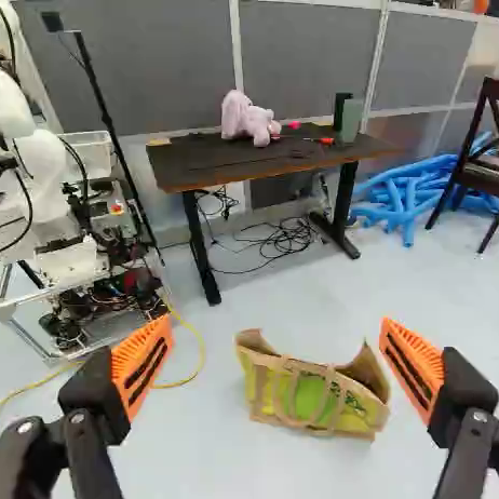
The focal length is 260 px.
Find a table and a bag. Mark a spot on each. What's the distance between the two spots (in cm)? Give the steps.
Table: pixel (191, 164), depth ≈ 93.7 cm
Bag: pixel (294, 398), depth ≈ 82.0 cm
Offset in the image plane ≈ 87.1 cm
Depth offset = 93.7 - 82.0 = 11.7 cm
Straight-line distance = sqrt(offset in the image plane^2 + depth offset^2) = sqrt(87.1^2 + 11.7^2) = 87.9 cm
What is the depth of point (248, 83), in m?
1.169
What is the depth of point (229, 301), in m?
1.334
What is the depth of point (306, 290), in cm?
139.7
